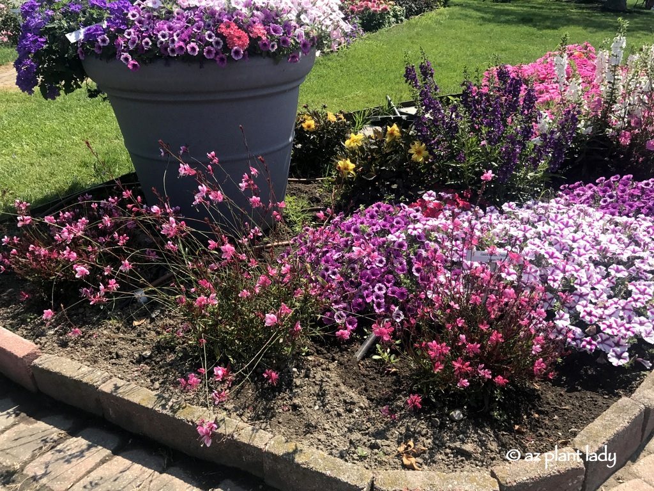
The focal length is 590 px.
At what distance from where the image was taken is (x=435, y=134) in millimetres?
3814

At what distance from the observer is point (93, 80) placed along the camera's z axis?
134 inches

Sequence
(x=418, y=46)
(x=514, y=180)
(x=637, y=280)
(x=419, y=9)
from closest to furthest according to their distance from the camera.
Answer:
1. (x=637, y=280)
2. (x=514, y=180)
3. (x=418, y=46)
4. (x=419, y=9)

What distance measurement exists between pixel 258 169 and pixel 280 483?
6.20 feet

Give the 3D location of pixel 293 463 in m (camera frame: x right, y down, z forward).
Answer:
(-0.12, 0.79, 2.16)

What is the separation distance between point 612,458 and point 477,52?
8.30 meters

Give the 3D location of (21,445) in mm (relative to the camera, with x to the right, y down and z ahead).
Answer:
(-1280, 839, 2484)

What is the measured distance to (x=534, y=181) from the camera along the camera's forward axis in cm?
365

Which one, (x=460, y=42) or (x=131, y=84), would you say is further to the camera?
(x=460, y=42)

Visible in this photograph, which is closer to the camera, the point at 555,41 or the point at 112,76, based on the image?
the point at 112,76

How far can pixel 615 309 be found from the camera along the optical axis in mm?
2656

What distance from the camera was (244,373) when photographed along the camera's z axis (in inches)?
102

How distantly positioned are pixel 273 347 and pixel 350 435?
0.52 m

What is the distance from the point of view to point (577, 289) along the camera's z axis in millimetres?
2770

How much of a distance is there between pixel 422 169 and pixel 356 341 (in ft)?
4.89

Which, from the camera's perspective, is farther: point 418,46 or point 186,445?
point 418,46

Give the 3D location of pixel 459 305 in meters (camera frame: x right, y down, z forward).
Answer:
(0.56, 0.26, 2.51)

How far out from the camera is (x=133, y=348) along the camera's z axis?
2.80 metres

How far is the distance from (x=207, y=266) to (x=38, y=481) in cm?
121

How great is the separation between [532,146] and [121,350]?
2.67 m

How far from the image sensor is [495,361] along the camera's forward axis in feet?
7.95

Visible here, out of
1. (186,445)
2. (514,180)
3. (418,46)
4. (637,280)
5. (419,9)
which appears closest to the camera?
(186,445)

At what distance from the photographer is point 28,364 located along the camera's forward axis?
274 centimetres
